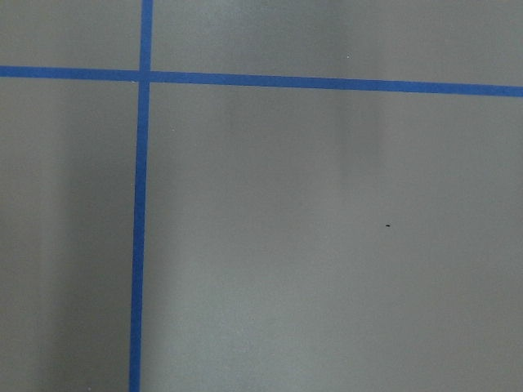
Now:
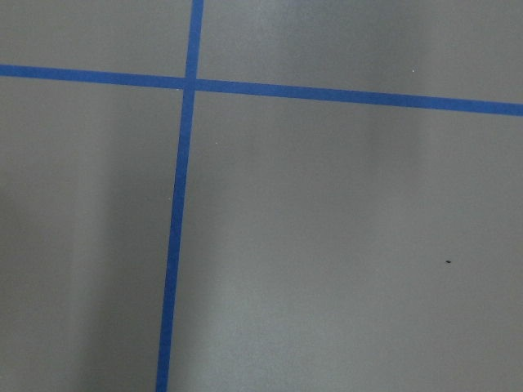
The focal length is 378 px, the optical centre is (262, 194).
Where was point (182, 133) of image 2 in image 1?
[140, 123]
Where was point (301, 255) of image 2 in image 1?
[258, 229]
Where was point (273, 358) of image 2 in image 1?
[238, 325]
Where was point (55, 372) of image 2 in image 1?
[31, 358]
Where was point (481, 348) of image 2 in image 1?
[421, 299]
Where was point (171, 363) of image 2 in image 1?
[143, 338]
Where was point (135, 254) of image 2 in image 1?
[101, 239]
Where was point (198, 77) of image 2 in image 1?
[152, 69]
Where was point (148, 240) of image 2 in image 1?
[113, 225]
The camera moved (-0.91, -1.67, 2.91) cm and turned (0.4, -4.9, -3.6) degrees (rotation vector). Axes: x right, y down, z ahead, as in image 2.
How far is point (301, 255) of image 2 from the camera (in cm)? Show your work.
Same point in image 1: (258, 229)
Lens distortion: small
Without the rotation = (258, 229) rotated by (-0.4, 4.9, 3.6) degrees = (288, 232)
Parallax in y = 232 - 255 = -23 px
Pixels from centre = 232 - 194 = 38 px
Depth = (focal length * move down - pixels from centre * move ahead) / parallax = (378 * (-1.67) - 38 * 2.91) / (-23) = (-631.26 - 110.58) / (-23) = -741.84 / (-23) = 32.3 cm
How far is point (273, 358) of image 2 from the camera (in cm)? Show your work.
Same point in image 1: (238, 325)
Lens distortion: small
Without the rotation = (238, 325) rotated by (-0.4, 4.9, 3.6) degrees = (262, 327)
Parallax in y = 327 - 358 = -31 px
Pixels from centre = 327 - 194 = 133 px
Depth = (focal length * move down - pixels from centre * move ahead) / parallax = (378 * (-1.67) - 133 * 2.91) / (-31) = (-631.26 - 387.03) / (-31) = -1018.29 / (-31) = 32.8 cm
